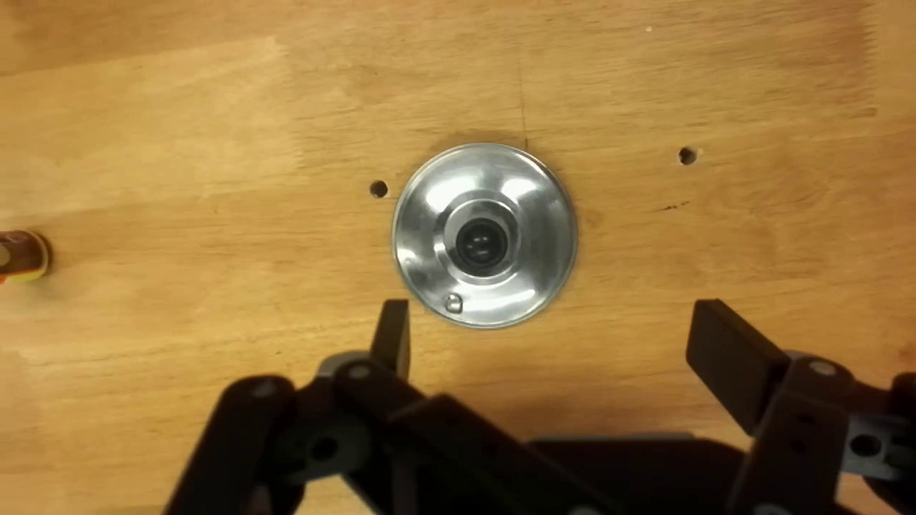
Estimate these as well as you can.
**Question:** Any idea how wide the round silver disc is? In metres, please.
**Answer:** about 0.095 metres

